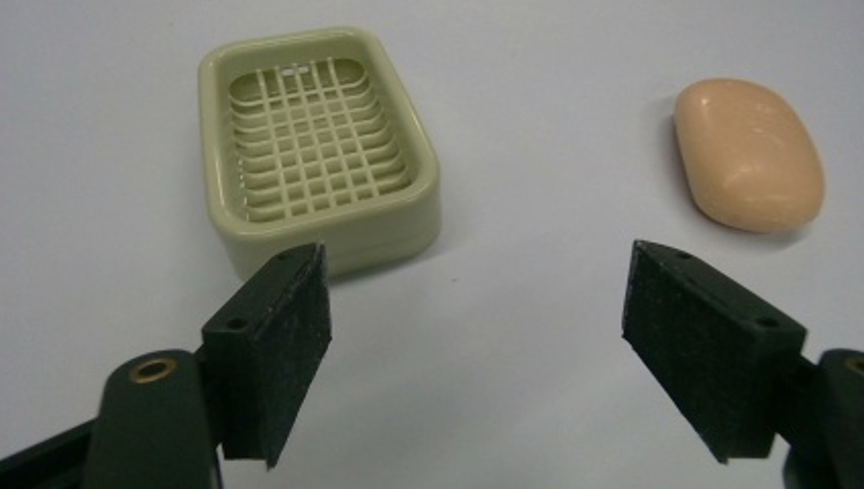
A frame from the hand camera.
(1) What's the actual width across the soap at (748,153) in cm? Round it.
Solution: 6 cm.
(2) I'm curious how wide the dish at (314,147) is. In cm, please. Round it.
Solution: 8 cm.
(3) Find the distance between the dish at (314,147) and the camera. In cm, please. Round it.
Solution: 19 cm.
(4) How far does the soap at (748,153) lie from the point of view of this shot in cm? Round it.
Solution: 19 cm.
